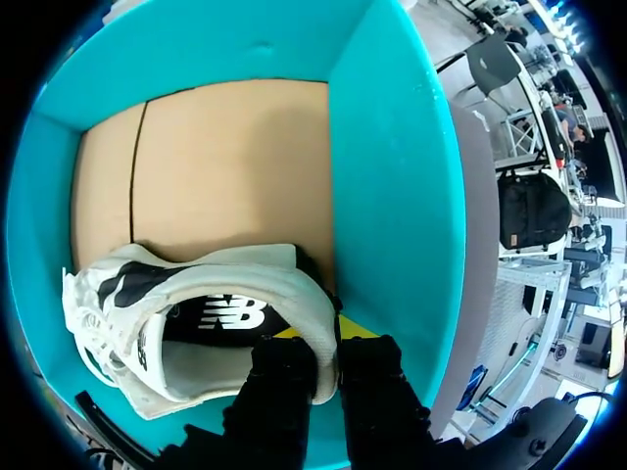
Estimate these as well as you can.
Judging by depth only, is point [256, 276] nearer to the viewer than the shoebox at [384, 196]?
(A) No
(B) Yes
(B)
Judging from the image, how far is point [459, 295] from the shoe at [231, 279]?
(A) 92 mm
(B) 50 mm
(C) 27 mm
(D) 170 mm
(A)
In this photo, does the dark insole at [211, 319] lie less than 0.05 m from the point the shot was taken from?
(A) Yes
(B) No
(B)
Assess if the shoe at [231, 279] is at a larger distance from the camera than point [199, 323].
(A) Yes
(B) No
(B)
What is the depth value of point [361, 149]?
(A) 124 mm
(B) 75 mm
(A)
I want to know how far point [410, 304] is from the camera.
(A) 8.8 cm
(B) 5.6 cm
(A)
